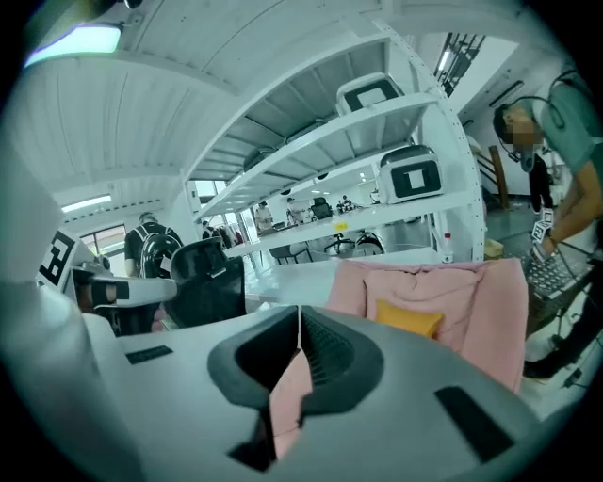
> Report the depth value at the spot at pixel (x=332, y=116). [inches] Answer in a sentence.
The spot at pixel (x=332, y=116) is at a depth of 37.3 in.
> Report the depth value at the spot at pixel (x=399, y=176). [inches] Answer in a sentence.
The spot at pixel (x=399, y=176) is at a depth of 21.7 in.
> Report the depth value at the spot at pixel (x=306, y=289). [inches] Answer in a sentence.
The spot at pixel (x=306, y=289) is at a depth of 36.4 in.
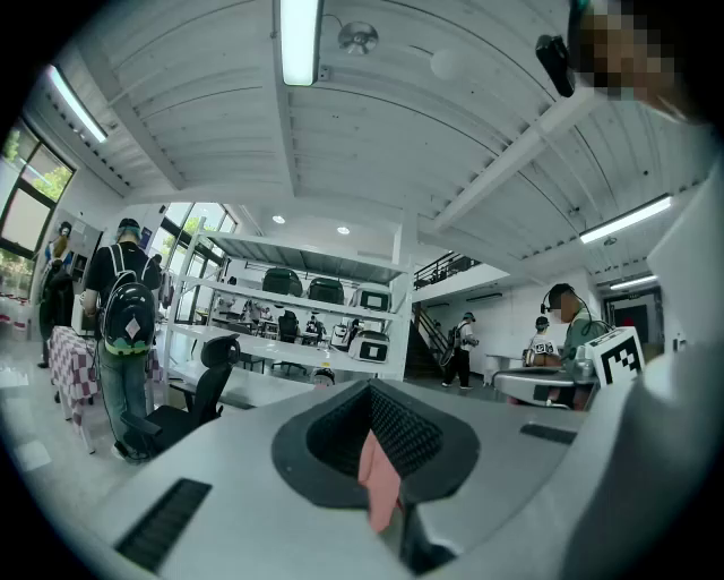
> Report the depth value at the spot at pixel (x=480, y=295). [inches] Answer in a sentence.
The spot at pixel (x=480, y=295) is at a depth of 166.6 in.
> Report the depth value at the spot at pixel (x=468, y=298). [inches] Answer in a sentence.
The spot at pixel (x=468, y=298) is at a depth of 182.4 in.
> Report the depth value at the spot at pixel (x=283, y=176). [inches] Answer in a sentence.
The spot at pixel (x=283, y=176) is at a depth of 59.5 in.
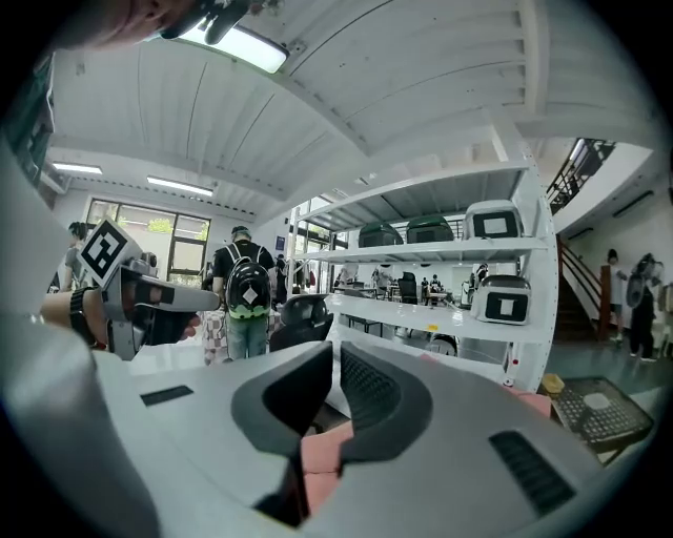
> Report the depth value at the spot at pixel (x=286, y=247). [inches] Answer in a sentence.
The spot at pixel (x=286, y=247) is at a depth of 200.6 in.
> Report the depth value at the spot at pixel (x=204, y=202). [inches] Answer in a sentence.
The spot at pixel (x=204, y=202) is at a depth of 130.8 in.
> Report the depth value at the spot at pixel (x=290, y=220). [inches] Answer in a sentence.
The spot at pixel (x=290, y=220) is at a depth of 200.7 in.
